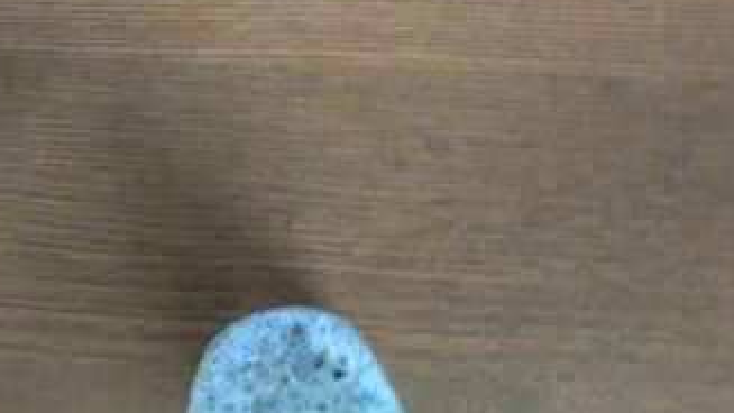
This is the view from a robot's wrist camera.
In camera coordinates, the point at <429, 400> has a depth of 237 millimetres.
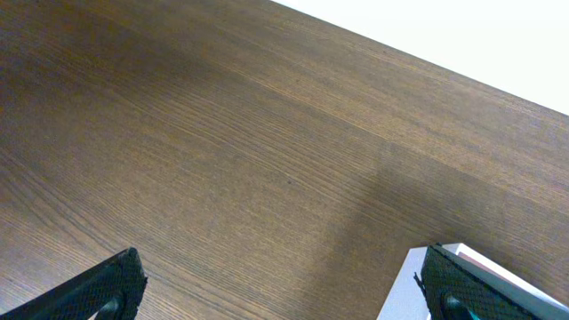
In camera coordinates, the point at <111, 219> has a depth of 329 millimetres.
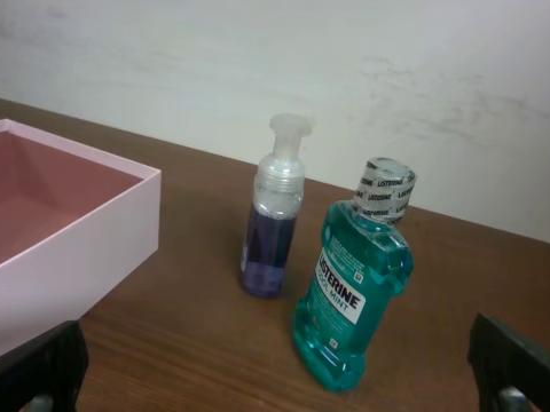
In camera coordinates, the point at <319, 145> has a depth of 606 millimetres.
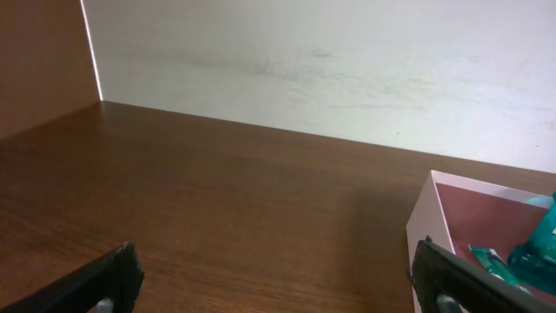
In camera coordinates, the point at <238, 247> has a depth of 328 millimetres.
